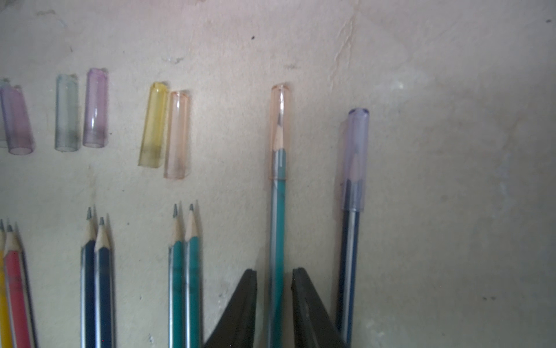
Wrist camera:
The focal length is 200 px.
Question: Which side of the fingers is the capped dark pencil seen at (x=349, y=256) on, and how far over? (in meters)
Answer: That's 0.036 m to the right.

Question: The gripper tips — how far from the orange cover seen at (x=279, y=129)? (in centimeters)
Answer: About 7.5 cm.

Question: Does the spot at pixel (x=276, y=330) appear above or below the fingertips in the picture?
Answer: In the picture, the spot at pixel (x=276, y=330) is below the fingertips.

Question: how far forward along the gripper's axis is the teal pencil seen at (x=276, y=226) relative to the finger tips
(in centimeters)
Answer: Close to 1.7 cm.

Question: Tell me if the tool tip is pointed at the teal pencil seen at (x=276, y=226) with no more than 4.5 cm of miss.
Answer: yes

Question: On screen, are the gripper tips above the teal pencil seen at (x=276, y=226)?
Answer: No.

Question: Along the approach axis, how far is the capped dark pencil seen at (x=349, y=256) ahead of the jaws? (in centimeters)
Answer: About 0.6 cm.

